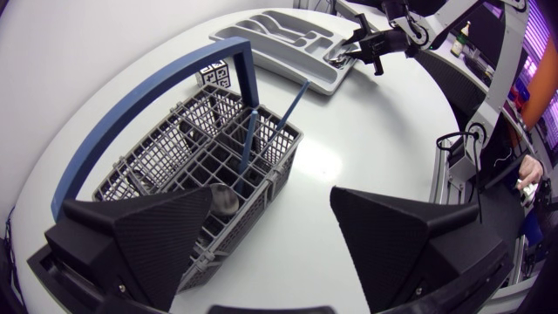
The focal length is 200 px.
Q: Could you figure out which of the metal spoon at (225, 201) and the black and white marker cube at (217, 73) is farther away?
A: The black and white marker cube
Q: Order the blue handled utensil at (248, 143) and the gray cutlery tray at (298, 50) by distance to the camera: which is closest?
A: The blue handled utensil
